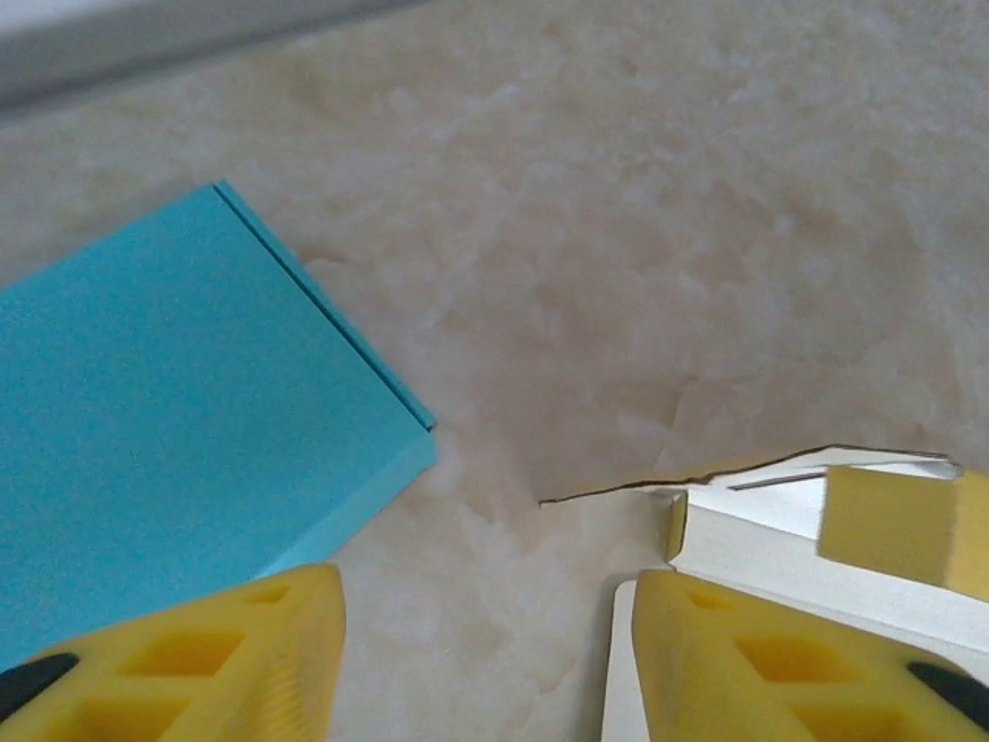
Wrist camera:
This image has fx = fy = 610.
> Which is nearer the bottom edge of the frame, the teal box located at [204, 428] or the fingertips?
the fingertips
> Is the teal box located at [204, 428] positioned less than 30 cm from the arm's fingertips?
yes
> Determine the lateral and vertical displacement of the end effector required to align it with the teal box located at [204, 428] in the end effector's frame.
left: 9.3 cm / down: 3.1 cm
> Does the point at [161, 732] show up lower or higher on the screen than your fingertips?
lower
